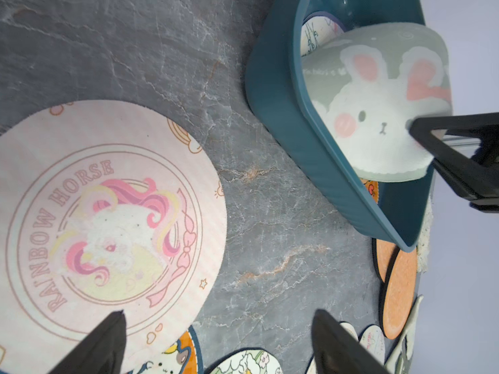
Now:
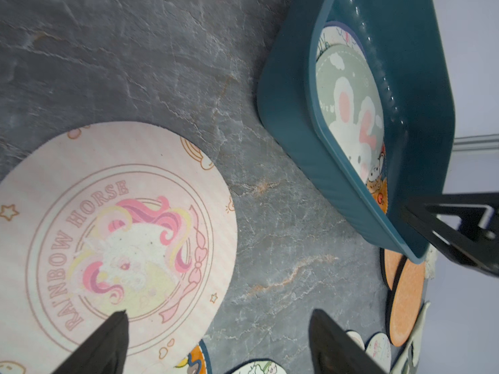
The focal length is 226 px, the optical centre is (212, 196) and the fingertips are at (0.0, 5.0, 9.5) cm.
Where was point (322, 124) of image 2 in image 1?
[312, 111]
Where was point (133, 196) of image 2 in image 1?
[118, 176]
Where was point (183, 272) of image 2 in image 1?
[171, 256]
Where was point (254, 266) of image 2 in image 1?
[244, 253]
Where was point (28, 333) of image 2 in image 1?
[8, 313]
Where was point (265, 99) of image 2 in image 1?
[253, 85]
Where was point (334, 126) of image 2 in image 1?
[325, 116]
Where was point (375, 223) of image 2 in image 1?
[367, 213]
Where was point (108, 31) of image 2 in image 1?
[92, 9]
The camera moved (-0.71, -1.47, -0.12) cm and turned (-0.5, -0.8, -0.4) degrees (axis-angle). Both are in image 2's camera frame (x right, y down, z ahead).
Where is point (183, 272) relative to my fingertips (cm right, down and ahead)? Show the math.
In image 1: (171, 256)
Lens distortion: small, but non-square pixels can throw off triangulation
Depth by eye ≈ 18.6 cm
Right of the camera ≈ -2.4 cm
Down from the camera ≈ 5.8 cm
From the fingertips = (right, down, depth) − fingertips = (-2.4, 5.8, 18.6) − (0.0, 5.0, 9.5) = (-2.4, 0.8, 9.1) cm
Between the fingers? no
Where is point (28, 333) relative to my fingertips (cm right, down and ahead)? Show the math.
In image 1: (8, 313)
Lens distortion: small
Without the rotation = (8, 313) rotated by (0.5, 0.8, 0.4) degrees = (14, 308)
Shift in y = 308 − 333 = -25 px
Pixels from centre = 308 − 196 = 112 px
Depth = (focal length × move down − pixels from centre × move ahead) ÷ shift = (226 × (-1.47) − 112 × (-0.12)) ÷ (-25) = (-332.22 − (-13.44)) ÷ (-25) = -318.78 ÷ (-25) = 12.8 cm
Right of the camera ≈ -10.5 cm
Down from the camera ≈ 7.3 cm
From the fingertips = (right, down, depth) − fingertips = (-10.5, 7.3, 12.8) − (0.0, 5.0, 9.5) = (-10.5, 2.3, 3.3) cm
Between the fingers? no
